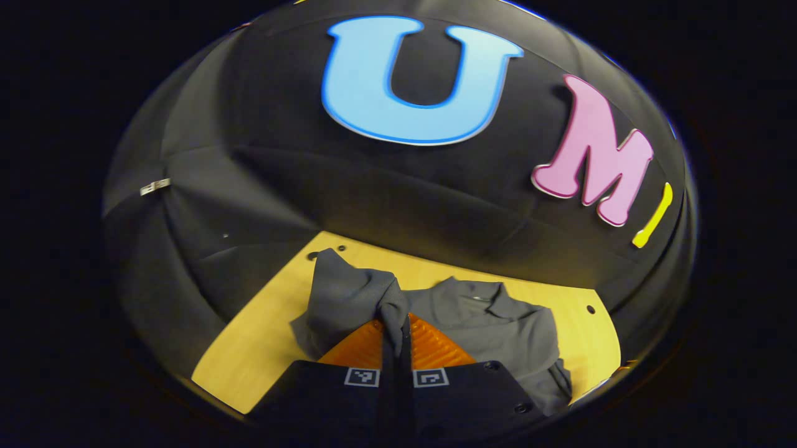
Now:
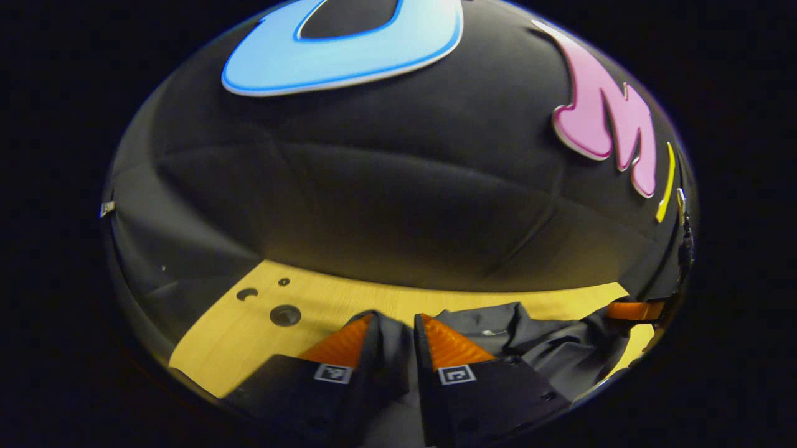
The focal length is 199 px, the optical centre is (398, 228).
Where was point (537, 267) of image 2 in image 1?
[515, 258]
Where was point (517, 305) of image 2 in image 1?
[500, 284]
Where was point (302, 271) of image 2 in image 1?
[354, 241]
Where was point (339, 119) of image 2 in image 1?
[411, 161]
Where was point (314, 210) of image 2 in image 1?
[383, 205]
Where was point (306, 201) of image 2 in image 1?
[378, 200]
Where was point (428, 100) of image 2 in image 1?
[461, 159]
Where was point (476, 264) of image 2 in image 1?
[473, 249]
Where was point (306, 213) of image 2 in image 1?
[376, 206]
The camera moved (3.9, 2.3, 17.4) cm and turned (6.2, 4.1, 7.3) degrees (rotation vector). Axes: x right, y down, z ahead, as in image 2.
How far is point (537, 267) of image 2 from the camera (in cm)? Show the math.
Same point in image 1: (515, 258)
Lens distortion: too large to triangulate
Depth by eye ≈ 26.7 cm
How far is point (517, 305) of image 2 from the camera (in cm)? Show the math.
Same point in image 1: (500, 284)
Lens distortion: too large to triangulate
Depth by eye ≈ 30.6 cm
